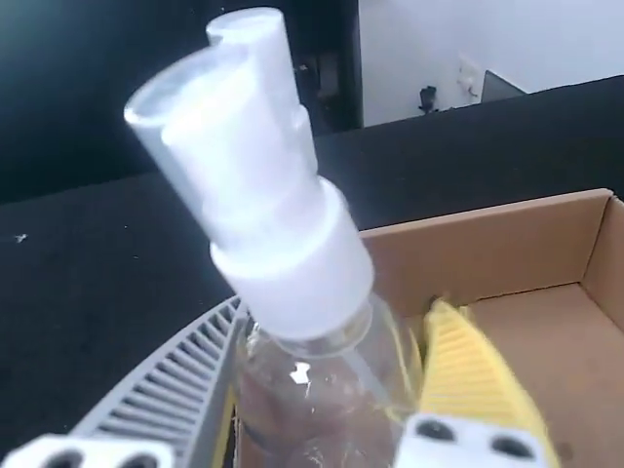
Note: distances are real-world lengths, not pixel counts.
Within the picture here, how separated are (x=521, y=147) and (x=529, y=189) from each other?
0.209ft

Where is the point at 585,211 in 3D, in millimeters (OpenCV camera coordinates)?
(129, -8, 201)

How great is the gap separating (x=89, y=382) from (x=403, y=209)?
215 millimetres

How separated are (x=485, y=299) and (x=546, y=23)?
1.053 meters

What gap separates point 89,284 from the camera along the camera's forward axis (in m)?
0.278

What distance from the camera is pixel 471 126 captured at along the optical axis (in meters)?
0.394

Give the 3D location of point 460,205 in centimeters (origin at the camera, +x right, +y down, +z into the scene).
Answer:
(11.0, -1.6, 30.3)

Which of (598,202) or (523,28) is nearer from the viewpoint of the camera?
(598,202)

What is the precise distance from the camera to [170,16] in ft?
1.690

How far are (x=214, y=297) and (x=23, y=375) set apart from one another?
0.102m

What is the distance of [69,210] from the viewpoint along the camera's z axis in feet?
1.170

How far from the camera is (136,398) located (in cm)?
8.5

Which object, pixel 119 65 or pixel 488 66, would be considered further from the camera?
pixel 488 66

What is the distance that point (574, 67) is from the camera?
0.962 meters

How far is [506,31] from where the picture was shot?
1178mm

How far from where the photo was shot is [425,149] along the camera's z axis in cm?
37.1

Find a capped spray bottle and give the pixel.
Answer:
(293, 293)

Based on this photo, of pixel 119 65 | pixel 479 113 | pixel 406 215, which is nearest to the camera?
pixel 406 215
